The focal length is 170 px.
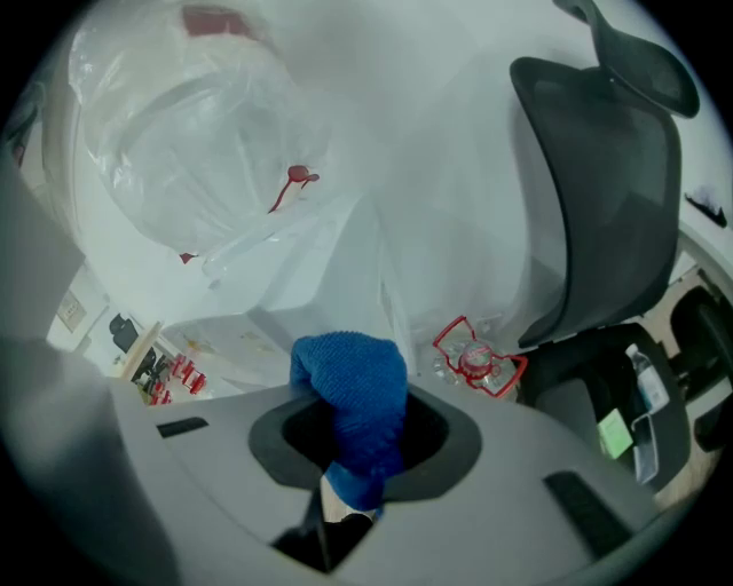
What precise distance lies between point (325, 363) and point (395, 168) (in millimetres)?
283

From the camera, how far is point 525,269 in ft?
1.036

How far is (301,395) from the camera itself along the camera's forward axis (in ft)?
0.232

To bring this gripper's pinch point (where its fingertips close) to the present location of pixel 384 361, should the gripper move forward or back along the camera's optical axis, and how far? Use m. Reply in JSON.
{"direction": "back", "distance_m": 0.032}

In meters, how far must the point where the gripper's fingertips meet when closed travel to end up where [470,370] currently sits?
0.287

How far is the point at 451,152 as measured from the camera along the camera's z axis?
21.1 centimetres

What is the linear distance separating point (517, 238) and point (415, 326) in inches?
12.64

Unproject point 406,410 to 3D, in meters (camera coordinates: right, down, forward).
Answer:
(0.019, 0.059, 0.073)

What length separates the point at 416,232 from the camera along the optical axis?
0.301 metres

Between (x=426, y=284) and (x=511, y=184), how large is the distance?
0.256 m

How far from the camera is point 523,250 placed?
11.43 inches

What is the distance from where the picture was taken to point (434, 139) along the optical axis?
20.3cm

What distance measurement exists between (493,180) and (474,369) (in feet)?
1.099

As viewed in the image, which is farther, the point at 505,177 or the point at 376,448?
the point at 505,177

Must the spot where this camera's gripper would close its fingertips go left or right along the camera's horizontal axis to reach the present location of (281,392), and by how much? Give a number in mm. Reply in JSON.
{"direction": "left", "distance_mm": 36}

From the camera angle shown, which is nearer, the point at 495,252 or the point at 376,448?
the point at 376,448

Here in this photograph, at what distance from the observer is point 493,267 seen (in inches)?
12.89

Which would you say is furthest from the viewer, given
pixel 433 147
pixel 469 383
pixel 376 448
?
pixel 469 383

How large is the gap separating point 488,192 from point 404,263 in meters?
0.203

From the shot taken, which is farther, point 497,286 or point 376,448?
point 497,286

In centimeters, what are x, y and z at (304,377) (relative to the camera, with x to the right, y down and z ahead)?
(-3.4, 4.8, 8.5)

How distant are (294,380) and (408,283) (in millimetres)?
319

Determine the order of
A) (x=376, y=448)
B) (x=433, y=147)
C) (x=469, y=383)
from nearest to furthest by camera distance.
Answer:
(x=376, y=448) < (x=433, y=147) < (x=469, y=383)

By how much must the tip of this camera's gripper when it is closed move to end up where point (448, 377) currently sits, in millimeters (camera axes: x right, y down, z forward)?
(181, 136, 225)

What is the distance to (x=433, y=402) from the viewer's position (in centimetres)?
6.6

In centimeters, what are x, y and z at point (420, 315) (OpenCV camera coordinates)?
(13.6, 6.6, 43.0)

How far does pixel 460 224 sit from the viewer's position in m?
0.283
